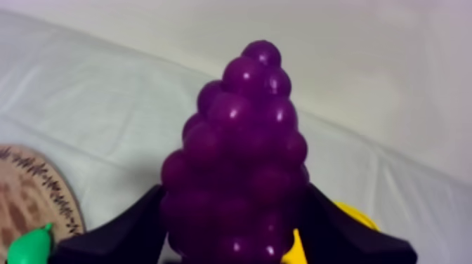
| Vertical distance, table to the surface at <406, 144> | 2.7 cm |
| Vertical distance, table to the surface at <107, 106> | 0.0 cm |
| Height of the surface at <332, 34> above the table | 15.9 cm |
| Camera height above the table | 38.5 cm |
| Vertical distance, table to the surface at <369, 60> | 15.1 cm |
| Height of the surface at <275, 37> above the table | 11.5 cm |
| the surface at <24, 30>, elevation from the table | 0.0 cm |
